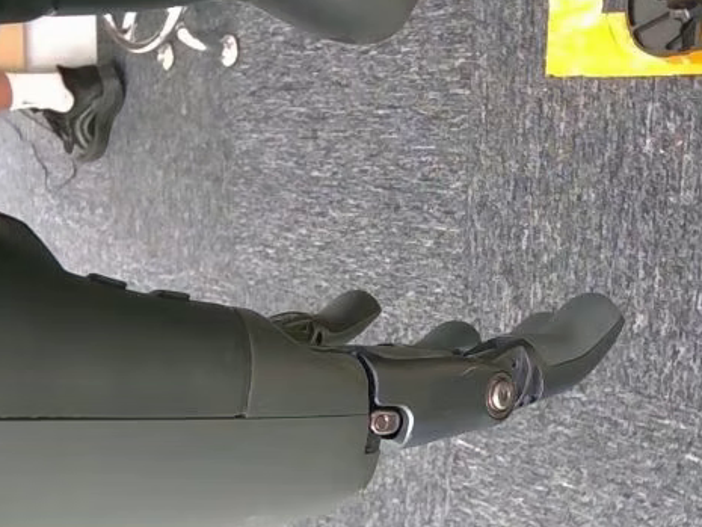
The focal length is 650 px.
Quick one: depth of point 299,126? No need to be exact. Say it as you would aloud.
One thousand six millimetres
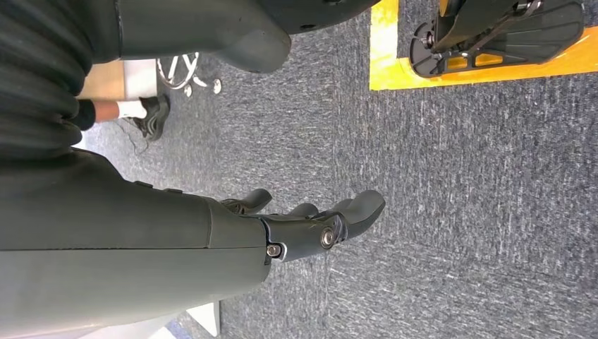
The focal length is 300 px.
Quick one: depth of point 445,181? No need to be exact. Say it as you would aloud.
Five hundred ninety-four millimetres
